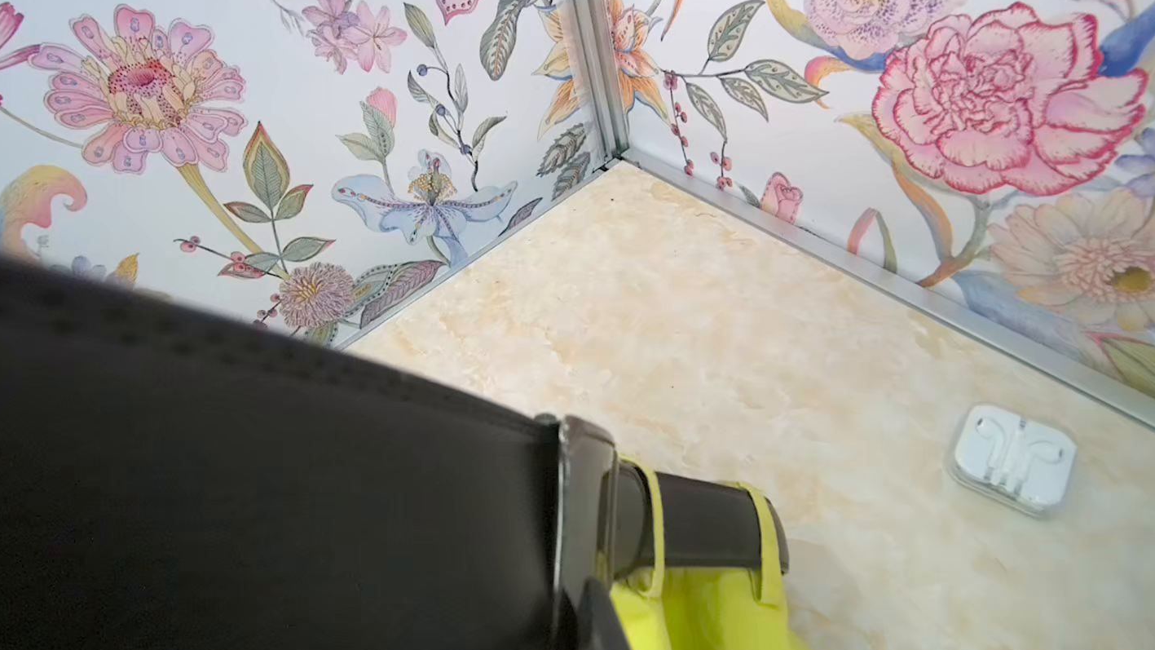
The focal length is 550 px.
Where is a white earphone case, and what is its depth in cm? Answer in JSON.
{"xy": [1016, 458], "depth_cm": 35.3}
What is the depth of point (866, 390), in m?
0.427
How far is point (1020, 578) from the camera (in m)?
0.324
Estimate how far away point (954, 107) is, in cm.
39.6
